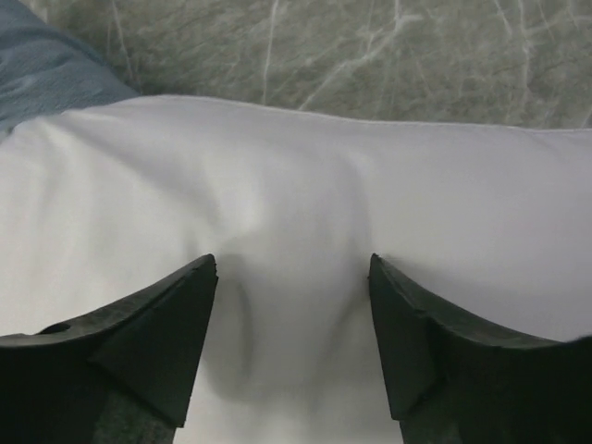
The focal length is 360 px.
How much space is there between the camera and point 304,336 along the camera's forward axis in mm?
156

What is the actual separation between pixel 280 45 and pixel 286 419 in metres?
0.320

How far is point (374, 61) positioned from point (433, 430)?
1.012 ft

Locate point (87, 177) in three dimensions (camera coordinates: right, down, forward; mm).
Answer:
(-113, -22, 188)

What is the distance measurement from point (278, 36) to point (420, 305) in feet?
1.079

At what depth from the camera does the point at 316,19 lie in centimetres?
33.8

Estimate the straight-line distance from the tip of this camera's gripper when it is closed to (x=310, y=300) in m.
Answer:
0.020

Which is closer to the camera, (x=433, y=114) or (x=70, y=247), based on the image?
(x=70, y=247)

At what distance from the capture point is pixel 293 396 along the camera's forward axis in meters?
0.151

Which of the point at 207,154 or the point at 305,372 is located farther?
the point at 207,154

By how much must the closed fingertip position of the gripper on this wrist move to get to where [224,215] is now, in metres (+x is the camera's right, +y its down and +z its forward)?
(-0.031, -0.021, 0.019)

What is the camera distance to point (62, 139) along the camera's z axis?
0.669 feet

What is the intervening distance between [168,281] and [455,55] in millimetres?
299

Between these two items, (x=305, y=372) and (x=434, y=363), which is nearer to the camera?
(x=434, y=363)

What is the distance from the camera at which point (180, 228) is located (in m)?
0.169

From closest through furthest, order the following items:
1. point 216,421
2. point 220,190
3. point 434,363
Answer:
point 434,363
point 216,421
point 220,190

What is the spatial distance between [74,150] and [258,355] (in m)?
0.150

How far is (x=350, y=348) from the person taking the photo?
0.511ft

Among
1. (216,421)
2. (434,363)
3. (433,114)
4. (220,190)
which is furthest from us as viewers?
(433,114)

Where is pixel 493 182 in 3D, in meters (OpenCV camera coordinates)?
(0.087, -0.017, 0.166)

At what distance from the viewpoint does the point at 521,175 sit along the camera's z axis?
0.547 ft

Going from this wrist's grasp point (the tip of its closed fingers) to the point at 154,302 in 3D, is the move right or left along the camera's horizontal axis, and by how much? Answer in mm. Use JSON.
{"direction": "left", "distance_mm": 34}

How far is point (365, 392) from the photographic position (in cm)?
15.0

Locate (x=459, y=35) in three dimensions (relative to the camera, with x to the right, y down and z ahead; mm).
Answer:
(131, -155, 302)

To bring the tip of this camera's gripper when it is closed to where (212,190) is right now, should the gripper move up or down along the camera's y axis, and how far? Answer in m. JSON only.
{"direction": "up", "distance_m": 0.033}

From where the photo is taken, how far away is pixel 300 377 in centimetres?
15.4

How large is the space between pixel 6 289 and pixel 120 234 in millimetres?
69
